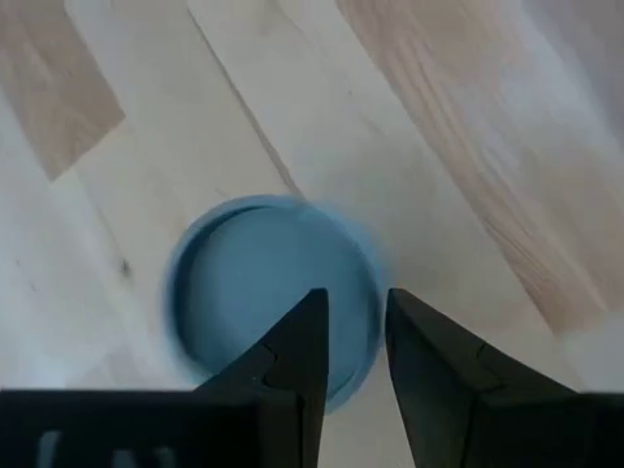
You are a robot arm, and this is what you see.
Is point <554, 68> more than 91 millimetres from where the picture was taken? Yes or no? Yes
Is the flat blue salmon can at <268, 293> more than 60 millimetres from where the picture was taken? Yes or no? Yes
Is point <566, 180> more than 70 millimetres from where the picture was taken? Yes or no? Yes
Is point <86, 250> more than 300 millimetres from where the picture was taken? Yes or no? No
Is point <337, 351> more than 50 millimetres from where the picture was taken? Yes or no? Yes
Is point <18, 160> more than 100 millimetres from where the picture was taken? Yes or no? Yes
